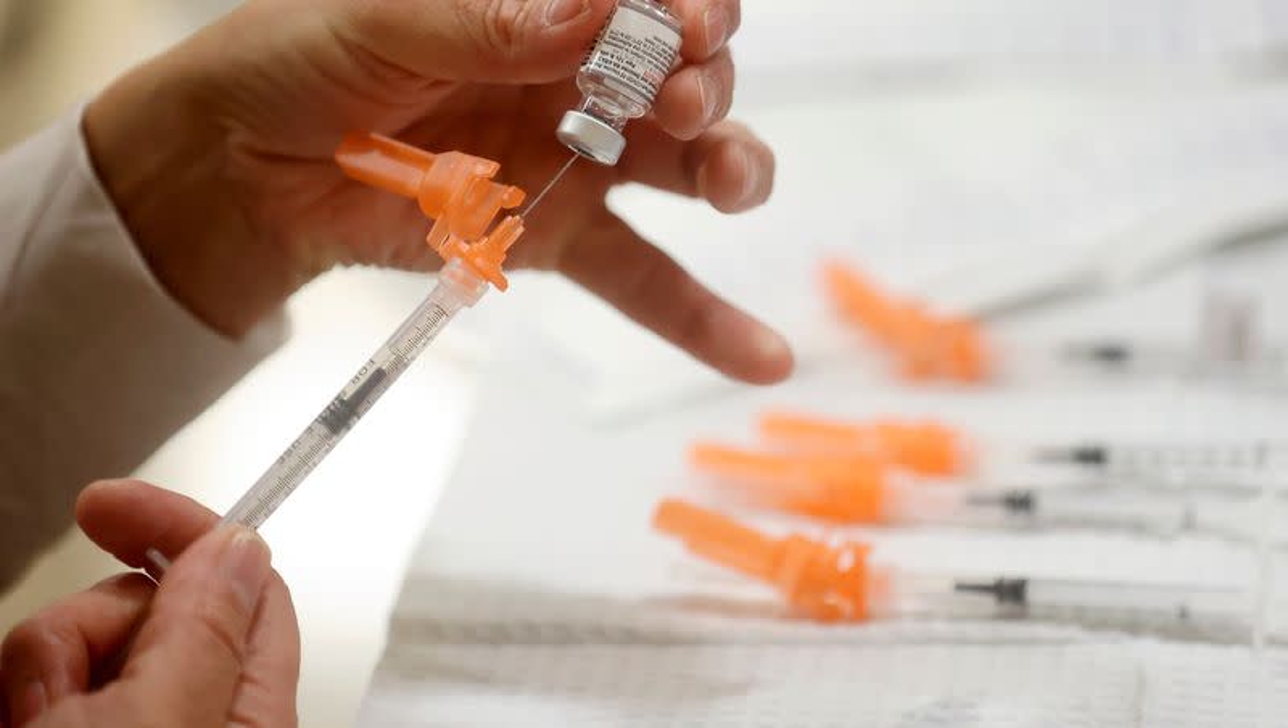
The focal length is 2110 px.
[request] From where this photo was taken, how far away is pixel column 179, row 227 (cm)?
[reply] 50.3 centimetres.
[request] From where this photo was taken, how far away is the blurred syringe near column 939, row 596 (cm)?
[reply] 47.8 centimetres.
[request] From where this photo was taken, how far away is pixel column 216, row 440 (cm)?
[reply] 54.1 centimetres.
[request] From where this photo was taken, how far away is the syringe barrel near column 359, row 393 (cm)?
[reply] 43.5 centimetres.
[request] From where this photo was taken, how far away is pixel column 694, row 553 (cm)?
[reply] 49.5 centimetres.
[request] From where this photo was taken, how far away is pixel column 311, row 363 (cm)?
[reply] 57.4 centimetres.
